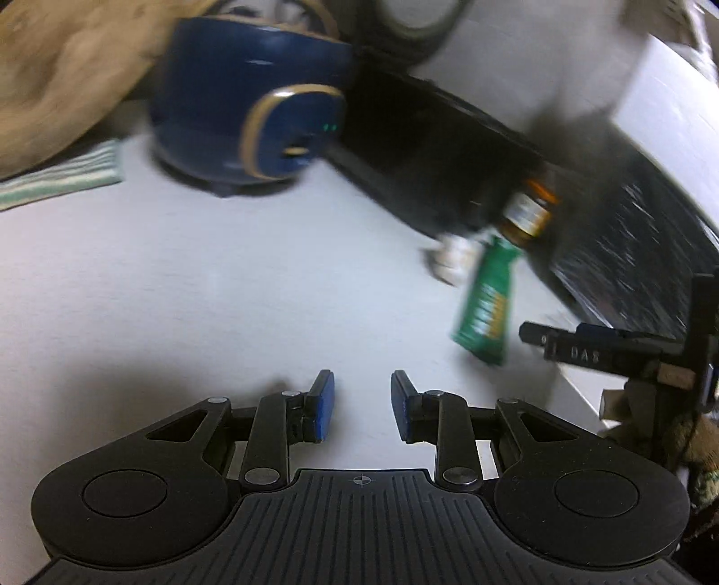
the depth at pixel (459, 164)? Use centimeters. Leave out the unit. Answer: 37.6
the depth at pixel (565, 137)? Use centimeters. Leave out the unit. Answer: 53.1
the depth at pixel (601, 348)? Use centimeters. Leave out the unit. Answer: 20.7
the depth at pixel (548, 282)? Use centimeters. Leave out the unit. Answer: 53.3
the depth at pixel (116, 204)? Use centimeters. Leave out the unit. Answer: 27.7
